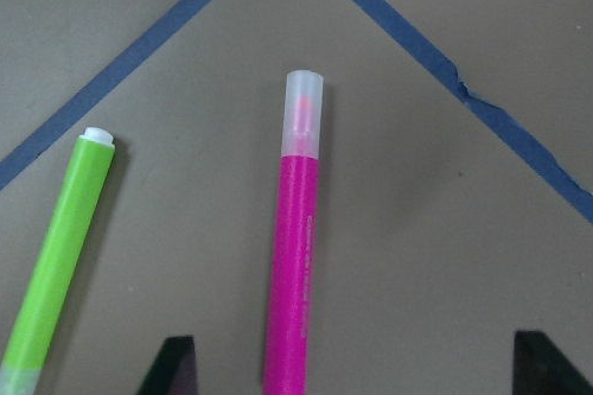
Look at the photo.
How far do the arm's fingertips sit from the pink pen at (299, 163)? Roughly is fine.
About 8 centimeters

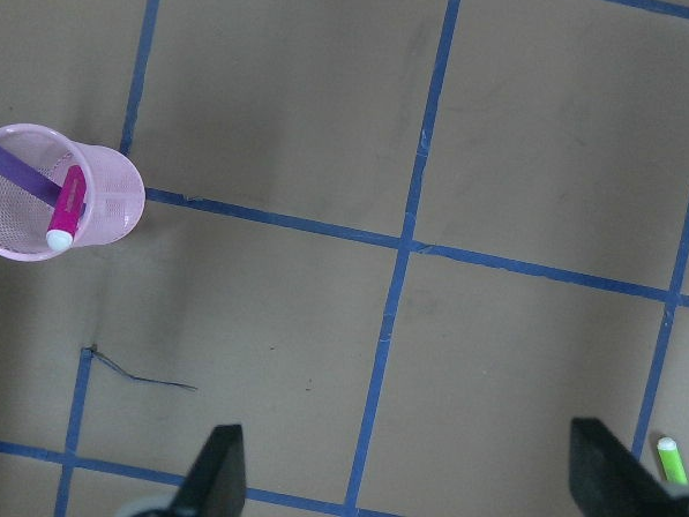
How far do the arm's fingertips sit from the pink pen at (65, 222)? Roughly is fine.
About 28 centimeters

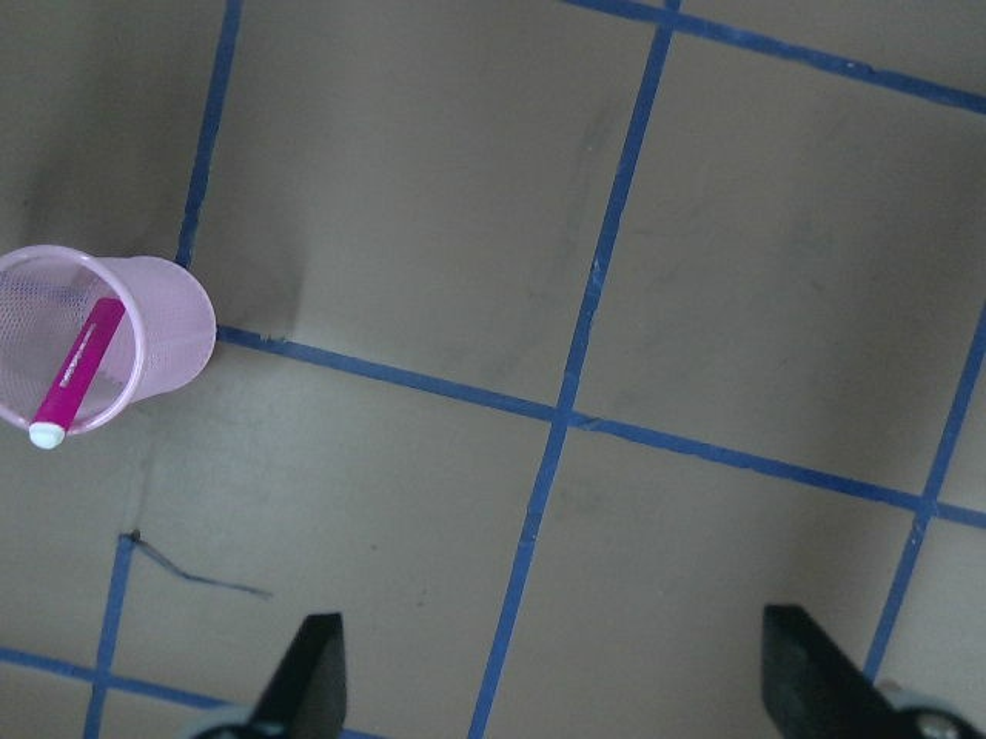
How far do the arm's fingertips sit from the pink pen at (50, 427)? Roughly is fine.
About 27 centimeters

